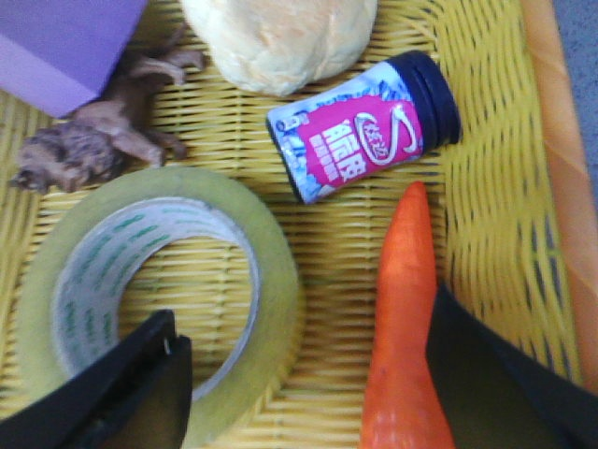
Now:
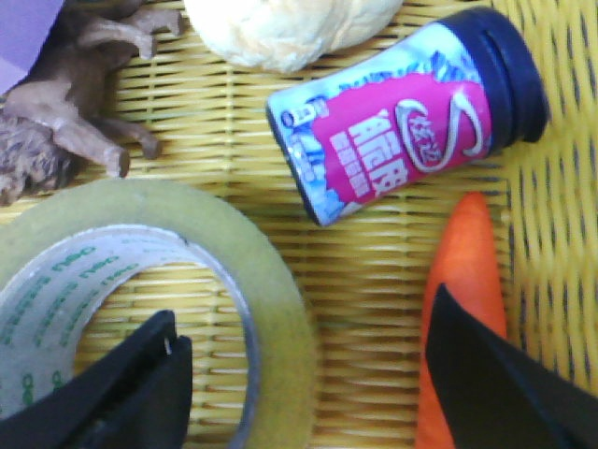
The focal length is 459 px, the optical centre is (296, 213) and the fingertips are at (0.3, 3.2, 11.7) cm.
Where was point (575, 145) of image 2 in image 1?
[484, 145]
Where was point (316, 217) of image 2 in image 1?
[300, 196]
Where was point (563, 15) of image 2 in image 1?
[478, 55]
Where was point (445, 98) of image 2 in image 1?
[388, 112]
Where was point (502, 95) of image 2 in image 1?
[427, 110]
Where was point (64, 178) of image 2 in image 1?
[117, 171]
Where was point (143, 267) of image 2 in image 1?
[172, 238]
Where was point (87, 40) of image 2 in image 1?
[136, 73]
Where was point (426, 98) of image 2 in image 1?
[375, 112]
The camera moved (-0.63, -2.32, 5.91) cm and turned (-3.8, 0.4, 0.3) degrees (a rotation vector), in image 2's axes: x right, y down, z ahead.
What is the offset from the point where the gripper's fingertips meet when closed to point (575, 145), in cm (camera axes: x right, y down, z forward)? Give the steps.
Same point in image 1: (484, 145)
Lens distortion: small
Without the rotation = (484, 145) rotated by (3.8, -0.4, -0.3) degrees = (482, 113)
Parallax in x = 482 − 575 = -93 px
Pixels from centre = 482 − 296 = 186 px
Depth = (focal length × move right − pixels from centre × move ahead) / parallax = (459 × (-0.63) − 186 × 5.91) / (-93) = (-289.17 − 1099.26) / (-93) = -1388.43 / (-93) = 14.9 cm
Right of the camera = (x − centre x) × depth / focal length = (575 − 296) × 14.9 / 459 = 9.1 cm
Down from the camera = (y − centre y) × depth / focal length = (145 − 213) × 14.9 / 459 = -2.2 cm
From the fingertips = (right, down, depth) − fingertips = (9.1, -2.2, 14.9) − (0.3, 3.2, 11.7) = (8.8, -5.4, 3.2) cm
If I closed now, would that point be between the fingertips? no
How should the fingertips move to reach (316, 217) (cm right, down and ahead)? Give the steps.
Same point in image 1: (300, 196)
Lens distortion: small
Without the rotation = (300, 196) rotated by (3.8, -0.4, -0.3) degrees = (297, 165)
Parallax in y = 165 − 217 = -52 px
Pixels from centre = 165 − 213 = -48 px
Depth = (focal length × move down − pixels from centre × move ahead) / parallax = (459 × (-2.32) − (-48) × 5.91) / (-52) = (-1064.88 − (-283.68)) / (-52) = -781.2 / (-52) = 15.0 cm
Right of the camera = (x − centre x) × depth / focal length = (316 − 296) × 15.0 / 459 = 0.7 cm
Down from the camera = (y − centre y) × depth / focal length = (217 − 213) × 15.0 / 459 = 0.1 cm
From the fingertips = (right, down, depth) − fingertips = (0.7, 0.1, 15.0) − (0.3, 3.2, 11.7) = (0.4, -3.1, 3.3) cm
If I closed now, would that point be between the fingertips? no
